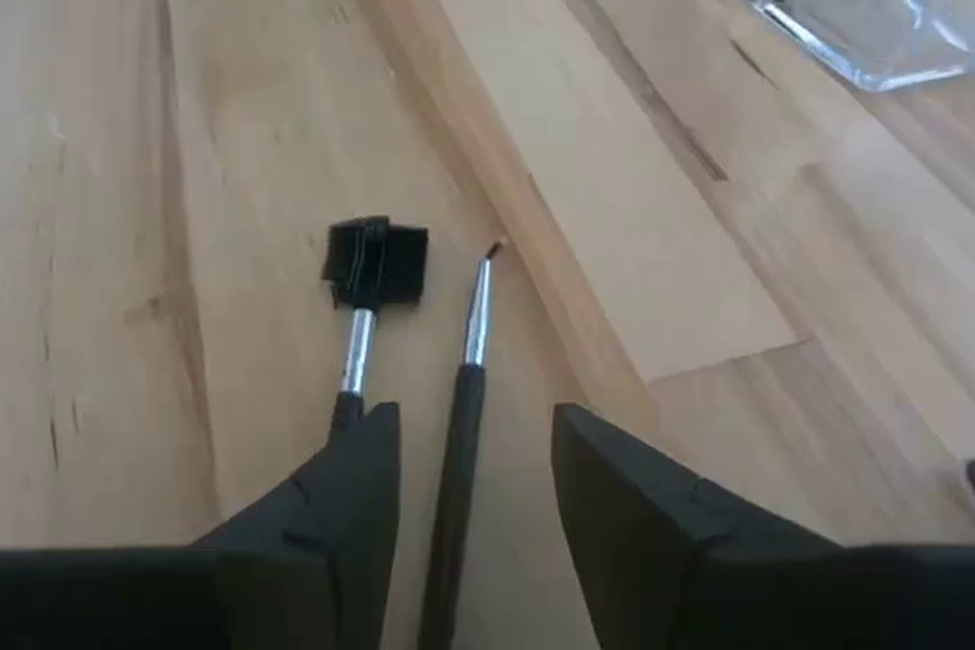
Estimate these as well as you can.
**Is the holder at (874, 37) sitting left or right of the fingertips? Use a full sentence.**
To grasp the holder at (874, 37), the jaws have to slide right.

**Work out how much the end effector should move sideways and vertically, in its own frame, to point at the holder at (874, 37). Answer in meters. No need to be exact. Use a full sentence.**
Aligning the claw with the holder at (874, 37) in the end effector's frame takes 0.14 meters right and 0.08 meters up.

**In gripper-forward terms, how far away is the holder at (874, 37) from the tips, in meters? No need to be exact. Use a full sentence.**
Moving straight along its axis, the tool tip reaches the level of the holder at (874, 37) after 0.13 meters.

